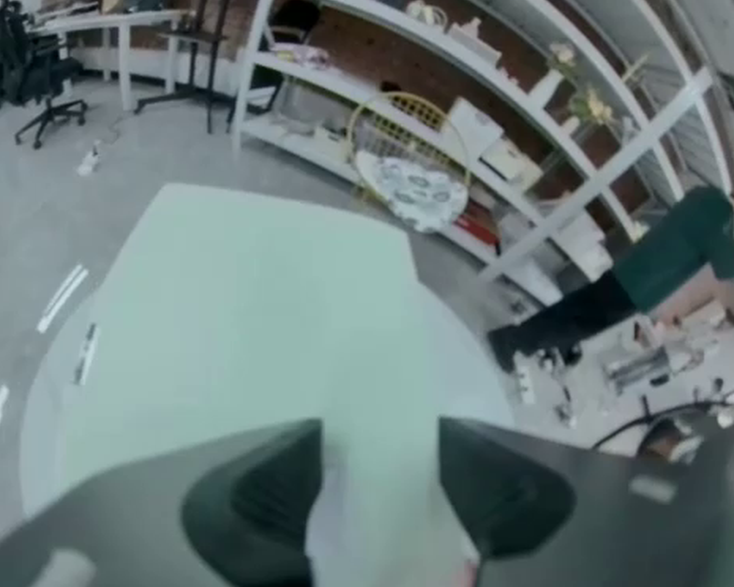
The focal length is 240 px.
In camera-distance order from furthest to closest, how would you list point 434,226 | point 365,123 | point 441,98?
point 441,98, point 365,123, point 434,226

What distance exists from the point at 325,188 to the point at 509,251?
126.2cm

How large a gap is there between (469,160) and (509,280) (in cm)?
112.8

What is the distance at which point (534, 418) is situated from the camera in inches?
45.20

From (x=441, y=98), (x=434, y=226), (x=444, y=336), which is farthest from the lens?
(x=441, y=98)

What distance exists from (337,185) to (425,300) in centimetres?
144.1

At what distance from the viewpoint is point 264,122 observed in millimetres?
1267

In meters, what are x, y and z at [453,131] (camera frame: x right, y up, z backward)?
(0.448, 0.863, -1.080)

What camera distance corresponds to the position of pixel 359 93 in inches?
38.56

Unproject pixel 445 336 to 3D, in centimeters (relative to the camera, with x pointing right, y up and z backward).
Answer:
(9.6, -5.3, -27.6)

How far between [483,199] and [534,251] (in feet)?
2.233

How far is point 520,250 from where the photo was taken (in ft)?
4.523

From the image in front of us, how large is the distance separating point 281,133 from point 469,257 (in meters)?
1.540

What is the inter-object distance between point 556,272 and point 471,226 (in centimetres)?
126.2

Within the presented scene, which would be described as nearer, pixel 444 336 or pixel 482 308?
pixel 444 336

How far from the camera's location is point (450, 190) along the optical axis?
36.79 inches

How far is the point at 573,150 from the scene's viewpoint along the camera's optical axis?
890 mm

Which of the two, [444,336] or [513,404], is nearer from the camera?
[444,336]

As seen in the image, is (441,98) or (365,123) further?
(441,98)

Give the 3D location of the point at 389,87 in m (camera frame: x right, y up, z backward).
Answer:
(0.119, 1.241, -1.177)

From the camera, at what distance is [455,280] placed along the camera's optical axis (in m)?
1.497

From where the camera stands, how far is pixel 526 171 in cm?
116.4

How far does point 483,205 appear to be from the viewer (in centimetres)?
174.7
